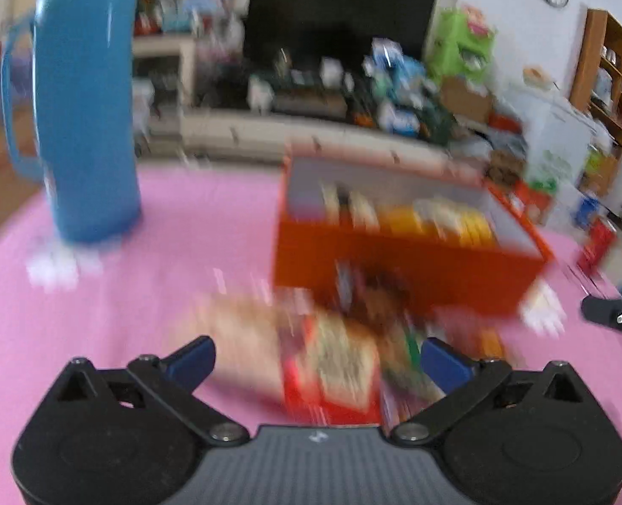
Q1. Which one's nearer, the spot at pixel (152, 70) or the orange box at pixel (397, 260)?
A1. the orange box at pixel (397, 260)

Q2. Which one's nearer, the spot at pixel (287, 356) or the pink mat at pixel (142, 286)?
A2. the spot at pixel (287, 356)

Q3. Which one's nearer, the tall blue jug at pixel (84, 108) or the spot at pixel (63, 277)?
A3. the tall blue jug at pixel (84, 108)

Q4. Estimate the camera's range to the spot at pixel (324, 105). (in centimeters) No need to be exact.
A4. 149 centimeters

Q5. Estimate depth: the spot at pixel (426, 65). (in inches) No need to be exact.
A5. 67 inches

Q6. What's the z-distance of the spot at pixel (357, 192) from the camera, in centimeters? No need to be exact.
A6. 40 centimeters

